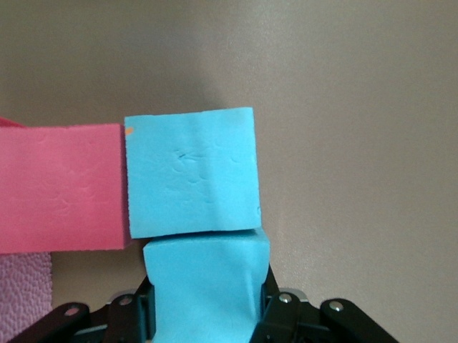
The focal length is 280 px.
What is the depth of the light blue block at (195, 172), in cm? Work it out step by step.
Real size ≈ 6.0 cm
Opposite edges: (128, 177), (256, 168)
Size in the image = √((256 − 128)² + (177 − 168)²) = 128 px
Depth = focal length × real size / size in the image = 280 × 6.0 / 128 = 13.1 cm
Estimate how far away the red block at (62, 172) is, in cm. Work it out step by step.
Real size ≈ 5.6 cm
Opposite edges: (61, 127), (65, 250)
Size in the image = √((65 − 61)² + (250 − 127)²) = 123 px
Depth = focal length × real size / size in the image = 280 × 5.6 / 123 = 12.7 cm
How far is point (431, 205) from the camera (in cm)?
19.4
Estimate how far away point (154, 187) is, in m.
0.129
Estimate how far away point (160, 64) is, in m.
0.193
